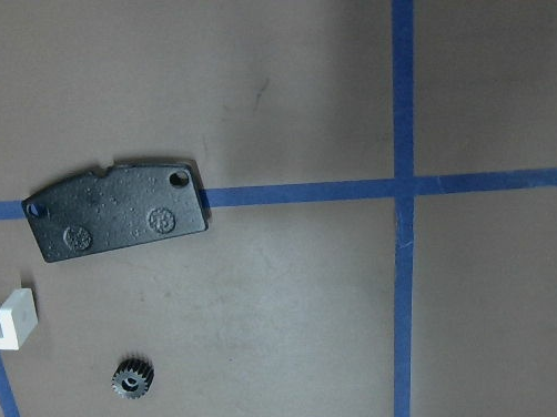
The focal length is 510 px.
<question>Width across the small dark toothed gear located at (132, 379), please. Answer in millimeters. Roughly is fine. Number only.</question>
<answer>21</answer>
